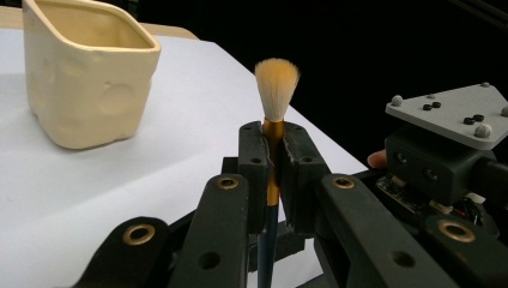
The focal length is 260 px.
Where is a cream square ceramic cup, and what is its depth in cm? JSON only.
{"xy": [92, 52], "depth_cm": 18.2}
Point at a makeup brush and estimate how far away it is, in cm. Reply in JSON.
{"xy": [276, 72], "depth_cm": 8.9}
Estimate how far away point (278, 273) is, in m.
0.250
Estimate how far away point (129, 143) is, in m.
0.280
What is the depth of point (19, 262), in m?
0.167
